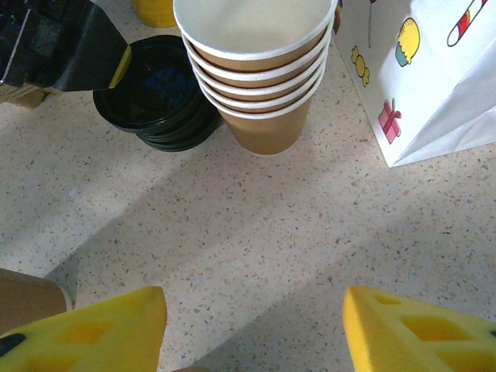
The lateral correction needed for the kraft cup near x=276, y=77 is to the right.
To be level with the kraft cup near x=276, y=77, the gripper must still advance 106 millimetres.
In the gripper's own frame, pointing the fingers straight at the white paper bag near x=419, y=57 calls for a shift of 105 millimetres right and 63 millimetres up.
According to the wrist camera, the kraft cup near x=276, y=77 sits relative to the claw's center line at 54 millimetres up.
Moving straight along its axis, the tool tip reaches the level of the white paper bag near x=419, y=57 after 138 millimetres.
